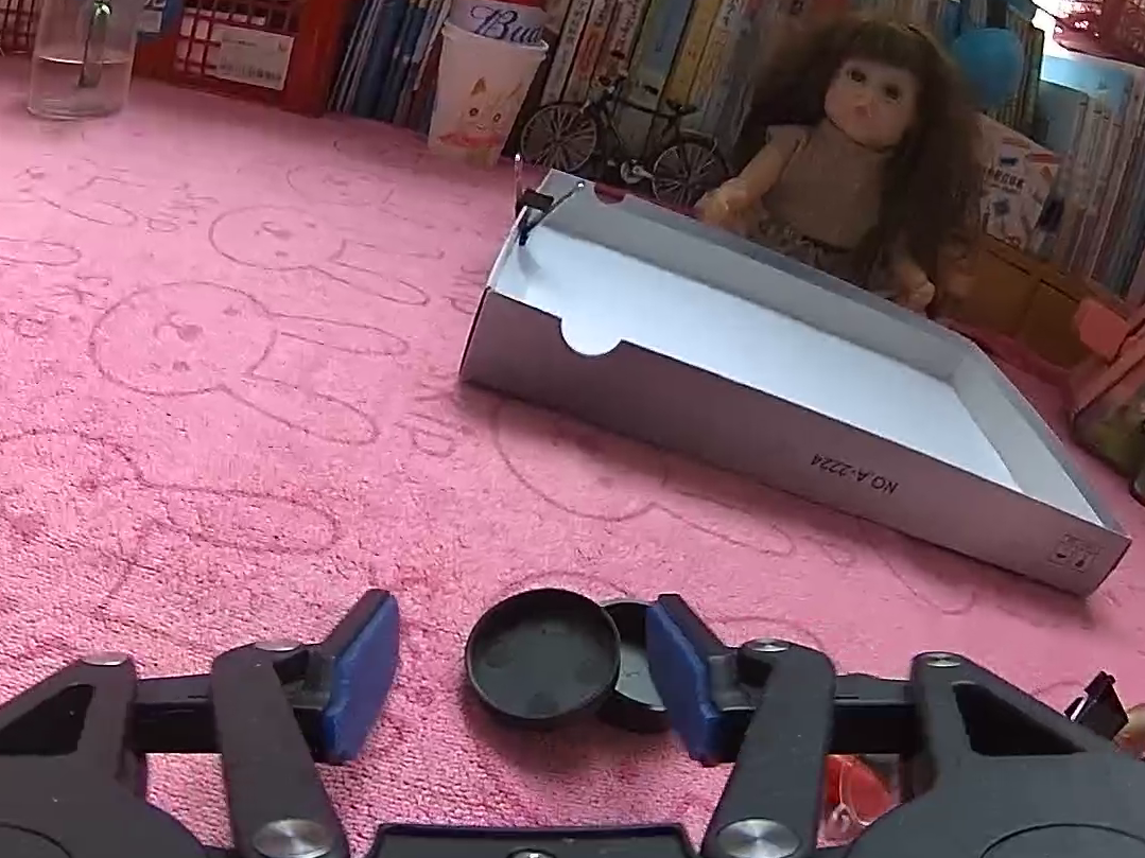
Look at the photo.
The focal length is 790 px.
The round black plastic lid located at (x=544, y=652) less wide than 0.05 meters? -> yep
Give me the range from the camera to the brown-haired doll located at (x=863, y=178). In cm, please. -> Looks like 52.3 centimeters.
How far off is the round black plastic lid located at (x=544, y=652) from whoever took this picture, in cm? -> Roughly 16.4 centimeters from the viewpoint.
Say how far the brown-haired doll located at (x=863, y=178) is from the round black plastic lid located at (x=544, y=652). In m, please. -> 0.487 meters or so.
